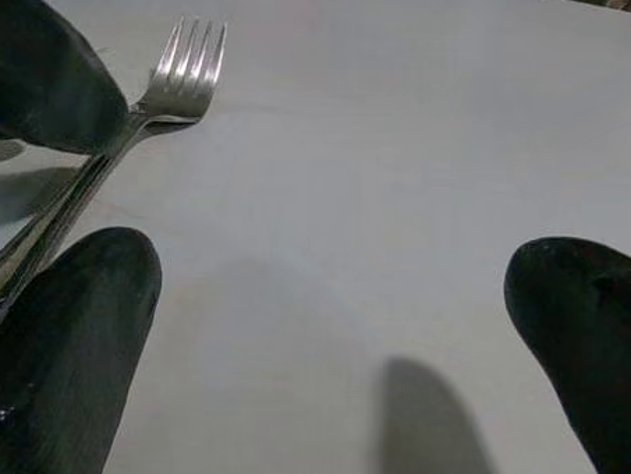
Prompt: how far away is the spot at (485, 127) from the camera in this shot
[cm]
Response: Close to 24.5 centimetres.

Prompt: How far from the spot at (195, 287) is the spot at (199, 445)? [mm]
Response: Roughly 42 millimetres.

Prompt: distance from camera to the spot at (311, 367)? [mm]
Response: Depth: 121 millimetres.

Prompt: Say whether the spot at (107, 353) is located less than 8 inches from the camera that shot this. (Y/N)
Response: Y

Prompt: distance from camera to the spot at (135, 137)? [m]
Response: 0.188 metres or so.

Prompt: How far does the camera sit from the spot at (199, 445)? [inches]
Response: Roughly 4.0 inches from the viewpoint.

